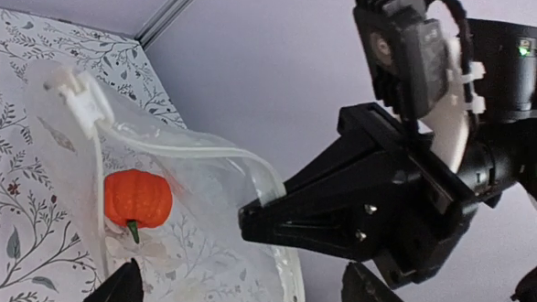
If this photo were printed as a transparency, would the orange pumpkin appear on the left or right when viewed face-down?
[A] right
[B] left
A
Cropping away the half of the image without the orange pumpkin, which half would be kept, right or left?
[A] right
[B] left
B
